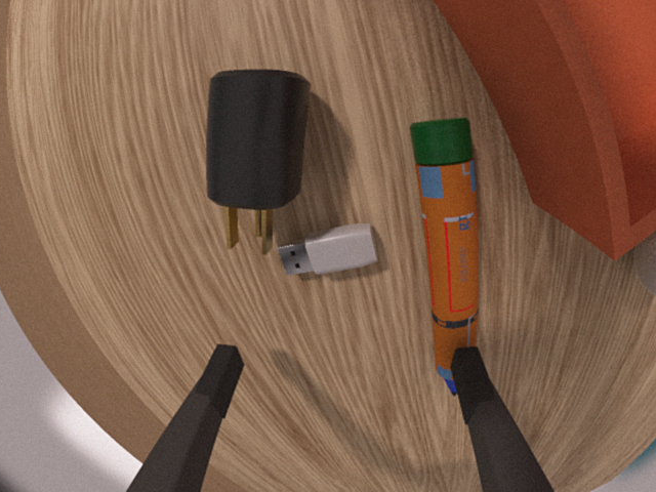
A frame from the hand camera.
Q1. Need depth of point (537, 309) from the camera.
A1. About 10.9 centimeters from the camera.

Q2. Quick check: how far is the charger at pixel (255, 145) from the marker at pixel (449, 233)?
A2. ~6.1 centimeters

Q3. Which has more distance from the camera: point (345, 209) or the charger at pixel (255, 145)?
A3. point (345, 209)

Q4. In three-dimensional space, how far apart are the plug at pixel (330, 250) and point (411, 213)?
A4. About 3.2 centimeters, straight-line.

Q5. distance camera the marker at pixel (449, 233)
A5. 8.3 centimeters, roughly.

Q6. What's the distance to the plug at pixel (330, 250) from the camera position?
A6. 10.1 centimeters.

